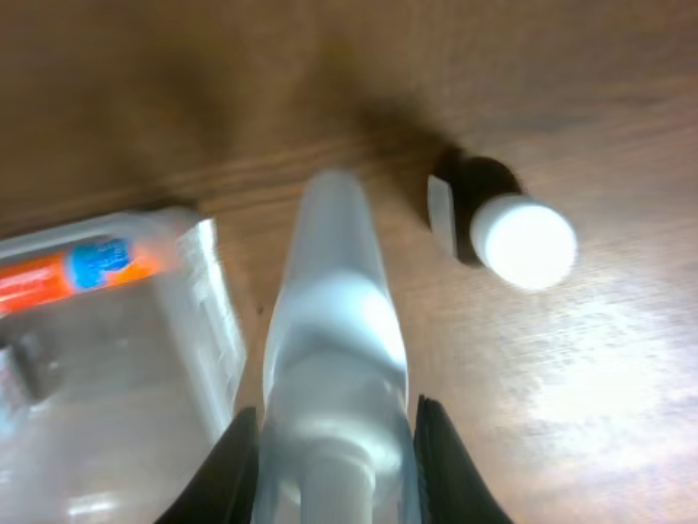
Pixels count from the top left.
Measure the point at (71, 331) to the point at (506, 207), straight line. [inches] 10.8
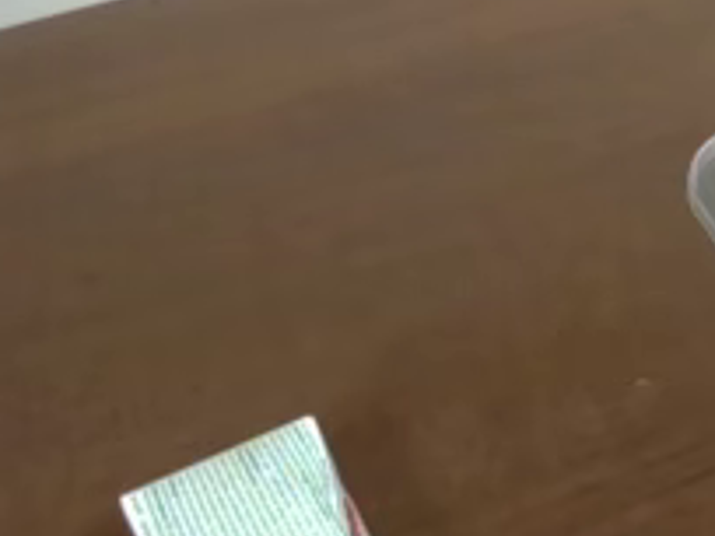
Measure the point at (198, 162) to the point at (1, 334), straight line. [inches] 4.1
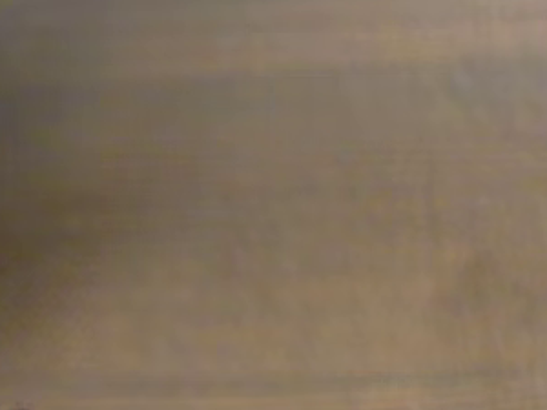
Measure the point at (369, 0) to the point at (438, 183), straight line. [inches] 7.0
